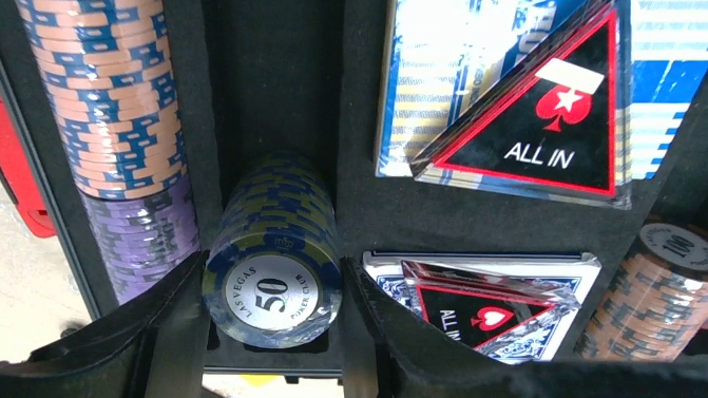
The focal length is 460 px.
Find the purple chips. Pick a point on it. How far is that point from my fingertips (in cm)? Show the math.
Where the fingertips would meet: at (276, 261), depth: about 14.8 cm
Purple chips: at (146, 241), depth: about 15.8 cm
Forward = object depth - fingertip depth = 15.8 - 14.8 = 1.0 cm
Right of the fingertips: about -4.6 cm
Down from the fingertips: about -0.5 cm
Distance = sqrt(forward^2 + right^2 + down^2) = sqrt(1.0^2 + (-4.6)^2 + (-0.5)^2) = 4.7 cm
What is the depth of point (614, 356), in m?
0.20
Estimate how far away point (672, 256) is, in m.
0.17
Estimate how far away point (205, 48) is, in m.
0.14
